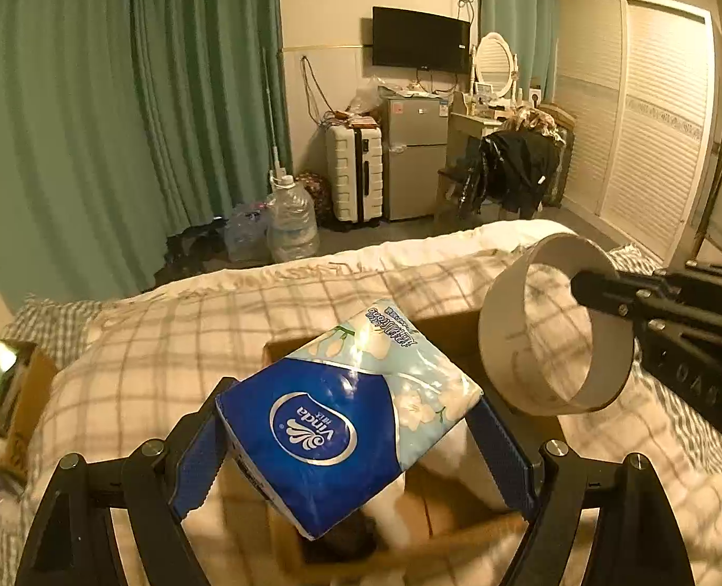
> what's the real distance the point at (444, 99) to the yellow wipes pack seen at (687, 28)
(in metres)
No yellow wipes pack in this image
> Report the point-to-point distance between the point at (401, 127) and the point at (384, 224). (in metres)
0.63 metres
